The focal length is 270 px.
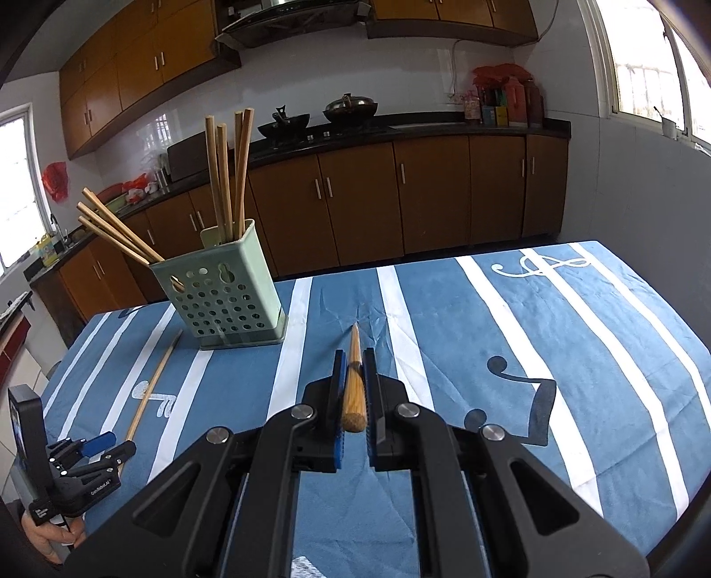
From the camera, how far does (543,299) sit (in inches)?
12.17

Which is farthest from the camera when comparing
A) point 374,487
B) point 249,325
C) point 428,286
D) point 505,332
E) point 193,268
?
point 428,286

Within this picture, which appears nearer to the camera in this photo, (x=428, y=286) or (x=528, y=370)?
(x=528, y=370)

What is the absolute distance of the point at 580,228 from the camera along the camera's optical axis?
4.171 feet

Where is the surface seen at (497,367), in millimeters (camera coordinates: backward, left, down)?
(-244, -144, 80)

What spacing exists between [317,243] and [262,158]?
1.822 feet

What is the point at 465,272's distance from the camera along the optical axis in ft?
1.275

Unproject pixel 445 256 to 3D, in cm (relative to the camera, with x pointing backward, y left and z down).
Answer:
(-160.2, -55.1, -19.5)

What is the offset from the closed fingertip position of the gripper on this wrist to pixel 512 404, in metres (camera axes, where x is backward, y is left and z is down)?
(-0.077, -0.143, 0.070)

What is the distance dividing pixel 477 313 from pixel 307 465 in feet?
0.981

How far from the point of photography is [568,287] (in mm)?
319

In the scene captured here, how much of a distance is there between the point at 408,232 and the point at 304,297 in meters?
1.195

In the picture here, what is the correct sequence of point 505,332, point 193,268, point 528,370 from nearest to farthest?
point 528,370, point 193,268, point 505,332

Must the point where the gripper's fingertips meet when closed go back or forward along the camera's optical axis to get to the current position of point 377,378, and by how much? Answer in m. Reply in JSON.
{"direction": "back", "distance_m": 0.032}

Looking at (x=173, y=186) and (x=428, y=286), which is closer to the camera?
(x=428, y=286)

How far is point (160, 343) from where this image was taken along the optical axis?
1.152ft

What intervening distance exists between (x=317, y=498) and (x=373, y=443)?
0.158 meters

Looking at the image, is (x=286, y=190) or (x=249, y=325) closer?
(x=249, y=325)

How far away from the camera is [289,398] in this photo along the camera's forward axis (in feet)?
0.837

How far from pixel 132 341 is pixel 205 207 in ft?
3.861

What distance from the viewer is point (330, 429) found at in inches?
2.95

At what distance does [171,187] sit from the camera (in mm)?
1420

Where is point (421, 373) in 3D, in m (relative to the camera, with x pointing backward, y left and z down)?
(-0.259, -0.065, 0.084)

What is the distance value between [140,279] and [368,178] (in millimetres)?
1707

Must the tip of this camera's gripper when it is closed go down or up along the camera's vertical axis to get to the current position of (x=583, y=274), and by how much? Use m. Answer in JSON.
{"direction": "up", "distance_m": 0.061}

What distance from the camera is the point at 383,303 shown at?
359 millimetres

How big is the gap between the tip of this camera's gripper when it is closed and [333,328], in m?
0.205
